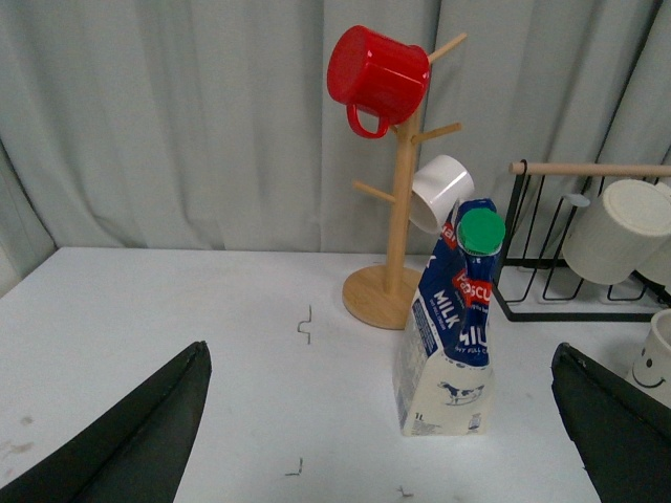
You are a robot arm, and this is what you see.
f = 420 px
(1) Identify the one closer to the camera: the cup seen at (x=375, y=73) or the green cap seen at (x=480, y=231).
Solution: the green cap
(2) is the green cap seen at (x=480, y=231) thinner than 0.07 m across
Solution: yes
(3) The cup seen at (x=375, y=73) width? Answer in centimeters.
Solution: 8.9 cm
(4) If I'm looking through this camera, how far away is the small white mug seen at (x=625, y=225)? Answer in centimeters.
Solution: 41.2 cm
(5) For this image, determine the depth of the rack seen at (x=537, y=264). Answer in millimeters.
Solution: 594 mm
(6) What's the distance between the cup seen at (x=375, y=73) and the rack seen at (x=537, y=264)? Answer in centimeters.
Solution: 38.7 cm
